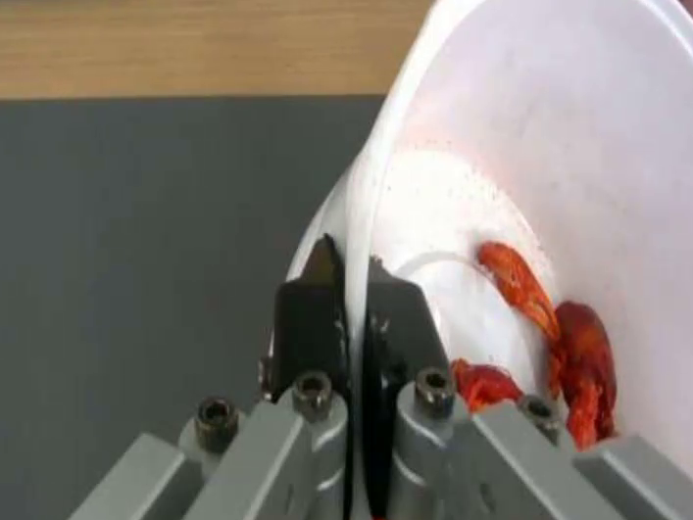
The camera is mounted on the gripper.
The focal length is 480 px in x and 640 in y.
Estimate how far from the lens point (464,288) is.
Answer: 22.2 cm
Calculate the distance from point (332,437) to point (372,316).
Answer: 2.9 cm
Give me the range from the camera to point (24,480).
Answer: 28.1 cm
Find the depth of point (332,437).
Answer: 9.1 cm
Determine the distance from point (464,288) to point (187,275).
Answer: 23.4 cm
How far into the scene is point (187,275), counting from the camera?
Answer: 37.2 cm
Depth of point (372,316) from the viewer?
Answer: 11.3 cm
